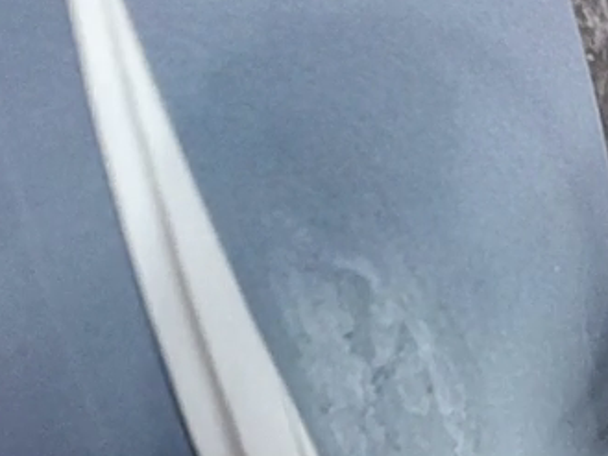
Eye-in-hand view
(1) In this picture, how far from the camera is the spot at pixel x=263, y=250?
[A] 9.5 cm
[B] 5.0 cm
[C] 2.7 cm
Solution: A
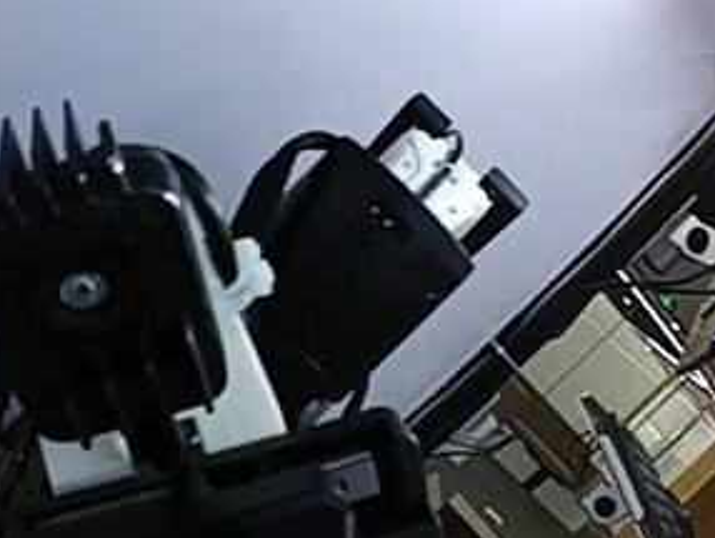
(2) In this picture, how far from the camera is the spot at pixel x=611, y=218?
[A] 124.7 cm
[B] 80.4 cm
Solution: B
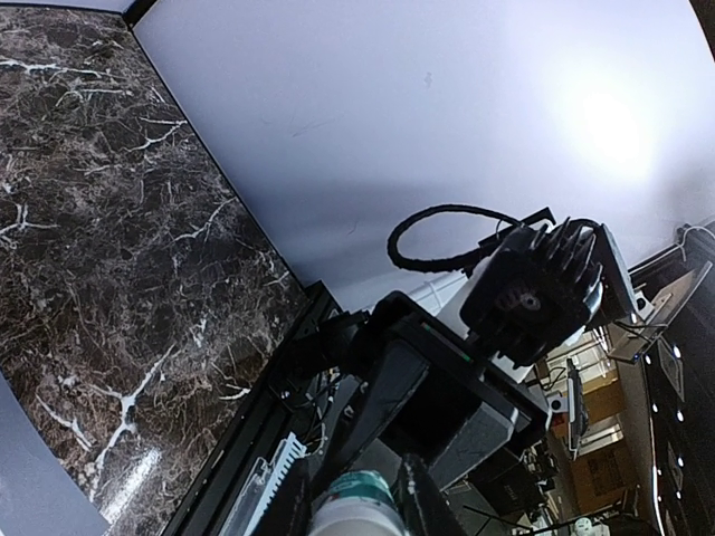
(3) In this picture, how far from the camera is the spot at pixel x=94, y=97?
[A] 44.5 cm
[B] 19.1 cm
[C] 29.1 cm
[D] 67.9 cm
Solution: A
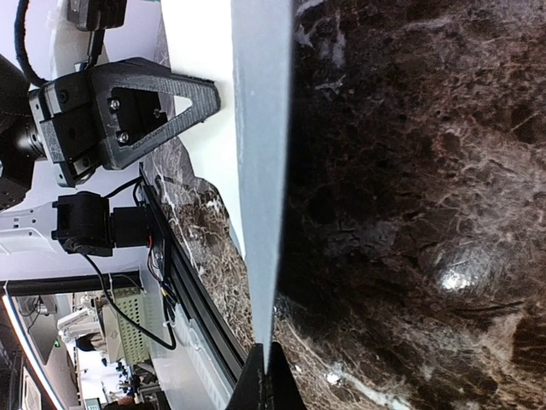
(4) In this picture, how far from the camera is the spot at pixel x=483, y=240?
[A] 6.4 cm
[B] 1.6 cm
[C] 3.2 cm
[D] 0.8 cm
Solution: A
